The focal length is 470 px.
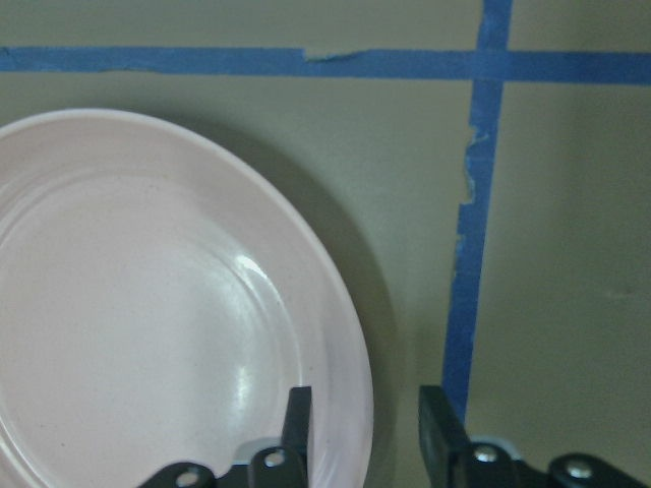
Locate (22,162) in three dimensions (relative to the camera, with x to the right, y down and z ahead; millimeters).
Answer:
(-115, -32, 178)

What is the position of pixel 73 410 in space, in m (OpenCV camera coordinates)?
(-0.110, 0.071, 0.204)

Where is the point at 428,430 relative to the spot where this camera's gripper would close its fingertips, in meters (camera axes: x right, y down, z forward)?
(0.018, -0.002, -0.018)

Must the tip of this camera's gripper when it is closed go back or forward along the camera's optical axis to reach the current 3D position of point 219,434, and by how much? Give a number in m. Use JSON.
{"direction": "forward", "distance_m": 0.033}

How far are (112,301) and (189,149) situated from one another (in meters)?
0.075

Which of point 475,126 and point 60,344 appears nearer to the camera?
point 475,126

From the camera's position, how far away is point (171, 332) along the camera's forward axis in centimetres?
19.1

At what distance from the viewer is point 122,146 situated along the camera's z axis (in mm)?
172

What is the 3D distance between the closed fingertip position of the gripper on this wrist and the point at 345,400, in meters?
0.014

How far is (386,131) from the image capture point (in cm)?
16.6

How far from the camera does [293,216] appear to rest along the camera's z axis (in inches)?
6.30

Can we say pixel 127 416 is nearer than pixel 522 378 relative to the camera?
No

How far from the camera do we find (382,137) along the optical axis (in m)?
0.167

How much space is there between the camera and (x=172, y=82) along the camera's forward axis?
0.587 feet

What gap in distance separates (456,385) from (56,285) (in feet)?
0.548

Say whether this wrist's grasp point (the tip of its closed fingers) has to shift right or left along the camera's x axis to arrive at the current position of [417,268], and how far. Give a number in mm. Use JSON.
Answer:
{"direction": "right", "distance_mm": 20}

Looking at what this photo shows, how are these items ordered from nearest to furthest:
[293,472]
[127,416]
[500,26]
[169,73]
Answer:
1. [293,472]
2. [500,26]
3. [169,73]
4. [127,416]

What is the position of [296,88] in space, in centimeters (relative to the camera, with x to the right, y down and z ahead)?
(-1.1, -5.7, 17.0)

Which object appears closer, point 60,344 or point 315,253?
point 315,253

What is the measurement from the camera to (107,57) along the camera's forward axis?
18.3cm

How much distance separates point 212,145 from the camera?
0.528 feet

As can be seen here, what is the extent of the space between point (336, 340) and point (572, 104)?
0.369 feet

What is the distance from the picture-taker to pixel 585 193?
0.515 feet

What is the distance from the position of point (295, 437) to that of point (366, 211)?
82 millimetres

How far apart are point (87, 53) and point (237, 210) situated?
0.286ft

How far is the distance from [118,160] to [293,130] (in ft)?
0.218

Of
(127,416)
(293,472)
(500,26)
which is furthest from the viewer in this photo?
(127,416)
